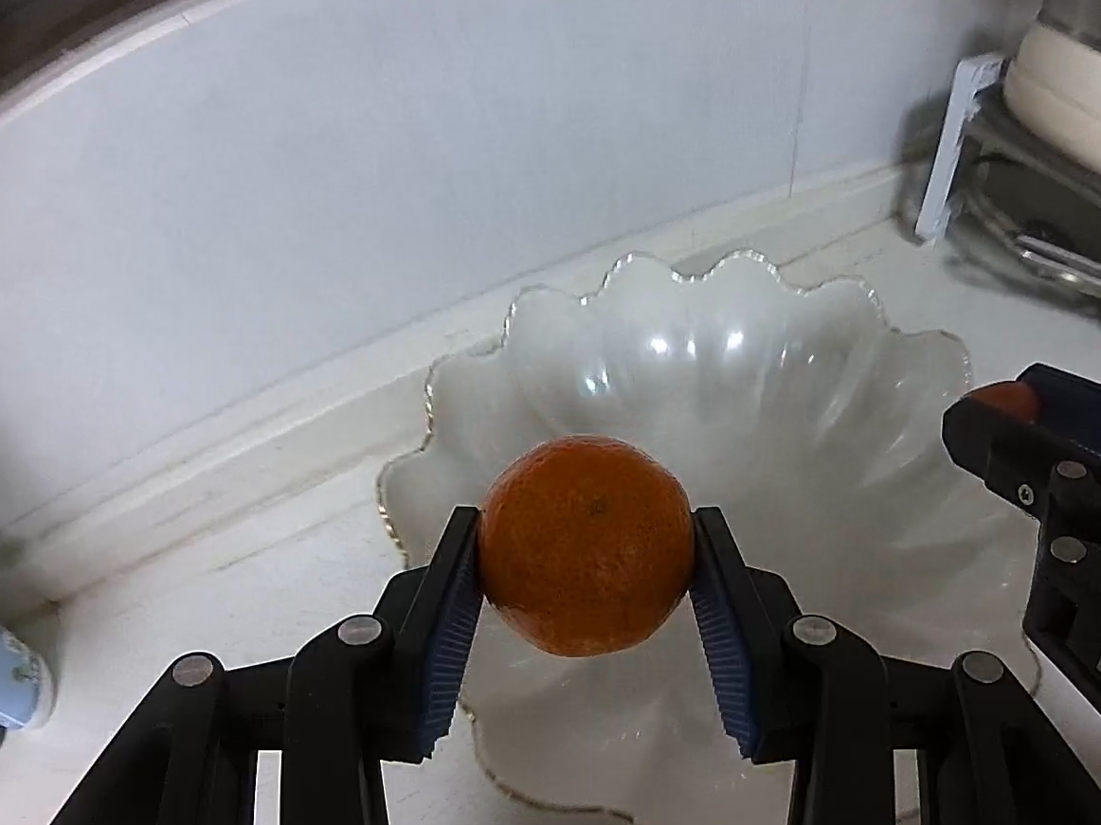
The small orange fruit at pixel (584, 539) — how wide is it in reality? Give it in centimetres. About 3.9 cm, judging by the image.
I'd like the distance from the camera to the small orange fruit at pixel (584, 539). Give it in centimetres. Estimated at 9.7 cm.
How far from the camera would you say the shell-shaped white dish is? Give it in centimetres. Estimated at 30.6 cm.
